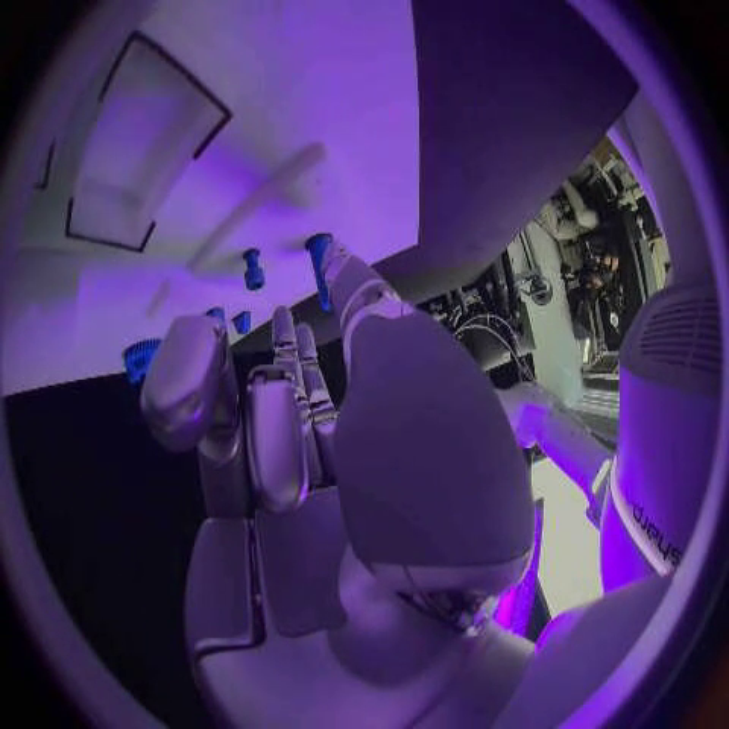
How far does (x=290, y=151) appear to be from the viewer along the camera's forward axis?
0.068m

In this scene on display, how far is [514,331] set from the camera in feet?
1.582

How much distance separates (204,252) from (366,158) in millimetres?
104

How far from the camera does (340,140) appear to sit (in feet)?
0.236

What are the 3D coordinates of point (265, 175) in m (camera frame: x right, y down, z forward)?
(-0.044, -0.070, 0.073)

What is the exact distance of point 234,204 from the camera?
7.9 centimetres

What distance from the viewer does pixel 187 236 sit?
78mm

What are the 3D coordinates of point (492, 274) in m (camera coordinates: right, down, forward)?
(0.355, -0.190, 0.453)

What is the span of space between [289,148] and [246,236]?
54 millimetres

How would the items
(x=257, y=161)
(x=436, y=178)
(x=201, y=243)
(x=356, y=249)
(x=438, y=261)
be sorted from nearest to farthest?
(x=257, y=161), (x=201, y=243), (x=436, y=178), (x=356, y=249), (x=438, y=261)

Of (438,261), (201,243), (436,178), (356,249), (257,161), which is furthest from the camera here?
(438,261)

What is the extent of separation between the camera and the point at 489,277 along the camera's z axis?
1.539ft

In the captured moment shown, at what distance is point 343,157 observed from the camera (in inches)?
3.20

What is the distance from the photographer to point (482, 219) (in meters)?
0.185

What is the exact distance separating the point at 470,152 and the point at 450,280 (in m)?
0.369

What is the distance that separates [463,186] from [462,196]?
0.015 m

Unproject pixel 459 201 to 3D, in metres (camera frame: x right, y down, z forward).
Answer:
(0.089, -0.116, 0.147)

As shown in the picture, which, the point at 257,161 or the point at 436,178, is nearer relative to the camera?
the point at 257,161

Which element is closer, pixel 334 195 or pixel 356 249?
pixel 334 195

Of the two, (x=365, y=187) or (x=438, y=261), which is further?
(x=438, y=261)

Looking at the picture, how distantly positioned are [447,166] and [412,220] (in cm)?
5.8

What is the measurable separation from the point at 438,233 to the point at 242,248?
19.2 centimetres

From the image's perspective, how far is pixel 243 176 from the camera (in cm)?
6.8
